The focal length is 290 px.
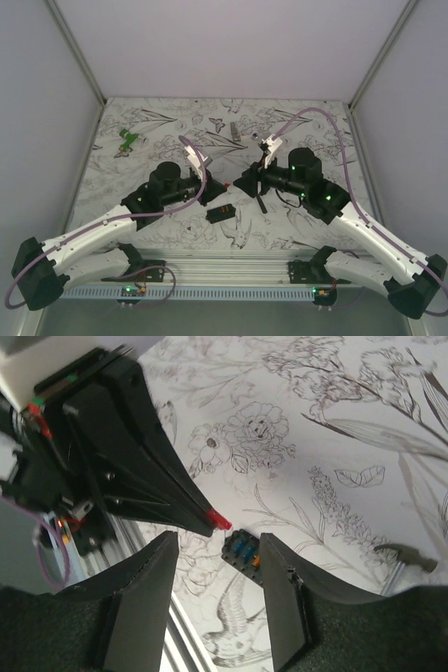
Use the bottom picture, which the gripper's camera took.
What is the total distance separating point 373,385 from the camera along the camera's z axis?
45.7 centimetres

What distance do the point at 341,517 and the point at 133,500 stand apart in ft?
0.977

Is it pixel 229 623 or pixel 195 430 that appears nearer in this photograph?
pixel 229 623

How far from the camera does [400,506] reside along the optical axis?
0.380m

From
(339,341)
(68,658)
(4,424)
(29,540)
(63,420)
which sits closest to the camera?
(68,658)

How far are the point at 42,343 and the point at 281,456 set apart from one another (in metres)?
0.362

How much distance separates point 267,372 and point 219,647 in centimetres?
46.7

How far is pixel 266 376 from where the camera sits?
1.740 ft

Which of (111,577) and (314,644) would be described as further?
(111,577)

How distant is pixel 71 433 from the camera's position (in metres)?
0.159

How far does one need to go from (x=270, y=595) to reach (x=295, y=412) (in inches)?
16.75

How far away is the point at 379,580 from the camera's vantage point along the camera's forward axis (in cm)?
35.7

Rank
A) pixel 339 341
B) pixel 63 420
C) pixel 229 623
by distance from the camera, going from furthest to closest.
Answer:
pixel 339 341 → pixel 229 623 → pixel 63 420

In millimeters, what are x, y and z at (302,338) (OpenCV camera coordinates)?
(147, -309, 539)

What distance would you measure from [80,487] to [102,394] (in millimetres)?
76

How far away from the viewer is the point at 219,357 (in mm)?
587

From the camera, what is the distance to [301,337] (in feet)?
1.769

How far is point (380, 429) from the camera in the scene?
1.400 ft

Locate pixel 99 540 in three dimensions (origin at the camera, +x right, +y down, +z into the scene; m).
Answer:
(-0.212, 0.062, 0.493)

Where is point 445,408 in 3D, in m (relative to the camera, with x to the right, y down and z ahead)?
(0.314, -0.136, 0.409)

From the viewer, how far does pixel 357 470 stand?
0.415 meters

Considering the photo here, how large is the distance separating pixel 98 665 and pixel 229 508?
39.4cm
